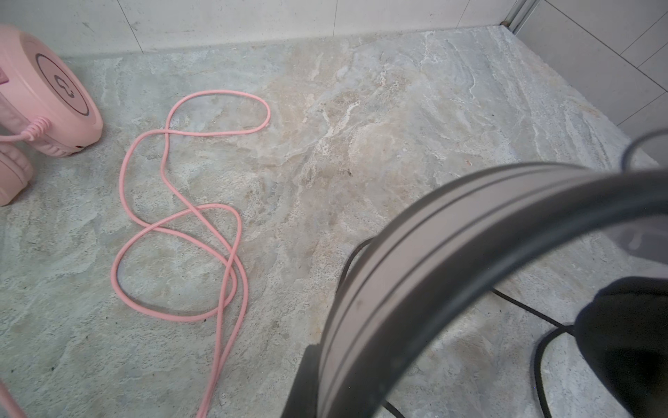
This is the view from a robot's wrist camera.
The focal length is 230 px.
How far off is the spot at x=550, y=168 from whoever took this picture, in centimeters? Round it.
About 6 cm
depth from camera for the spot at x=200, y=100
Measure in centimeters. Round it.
About 32 cm
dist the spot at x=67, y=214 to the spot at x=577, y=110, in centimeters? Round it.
About 76 cm
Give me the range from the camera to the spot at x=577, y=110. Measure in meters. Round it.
About 0.42 m
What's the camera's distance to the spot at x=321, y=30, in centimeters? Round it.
About 45 cm
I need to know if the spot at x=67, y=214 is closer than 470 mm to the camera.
Yep
